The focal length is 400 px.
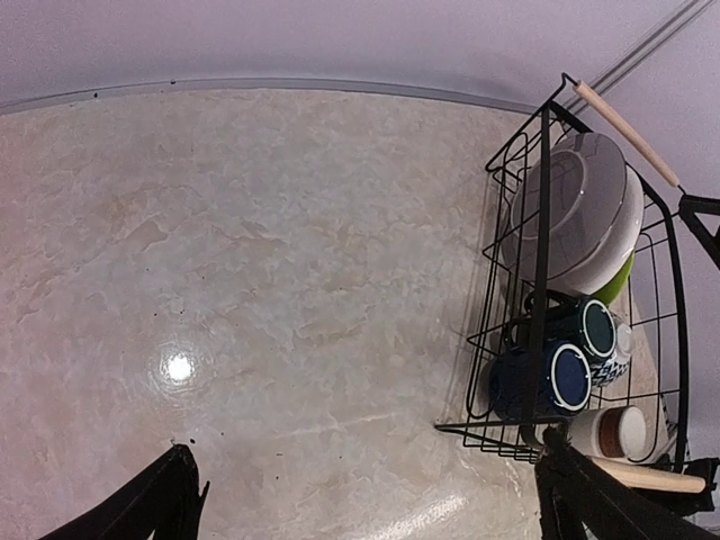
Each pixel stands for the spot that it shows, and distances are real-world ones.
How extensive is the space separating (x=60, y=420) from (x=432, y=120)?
600 mm

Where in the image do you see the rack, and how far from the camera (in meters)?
(542, 225), 0.356 meters

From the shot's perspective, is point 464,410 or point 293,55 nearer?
point 464,410

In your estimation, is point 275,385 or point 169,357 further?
point 275,385

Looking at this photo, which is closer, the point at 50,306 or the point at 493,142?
the point at 50,306

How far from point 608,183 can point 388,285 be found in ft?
0.89

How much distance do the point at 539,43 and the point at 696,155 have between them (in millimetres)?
371

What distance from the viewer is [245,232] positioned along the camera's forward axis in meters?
0.40

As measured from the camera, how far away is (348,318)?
407 millimetres

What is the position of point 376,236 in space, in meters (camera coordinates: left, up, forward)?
(-0.017, 0.039, 0.454)

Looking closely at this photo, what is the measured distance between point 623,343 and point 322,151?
475 millimetres

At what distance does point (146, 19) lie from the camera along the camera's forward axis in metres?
0.34

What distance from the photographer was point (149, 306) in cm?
33.4

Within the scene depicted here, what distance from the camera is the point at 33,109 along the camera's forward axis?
1.099ft

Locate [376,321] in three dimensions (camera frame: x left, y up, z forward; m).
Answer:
(-0.016, -0.053, 0.418)

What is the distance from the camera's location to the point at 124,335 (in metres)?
0.32

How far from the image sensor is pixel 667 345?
0.60 metres

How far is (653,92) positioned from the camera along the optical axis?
1.942 feet
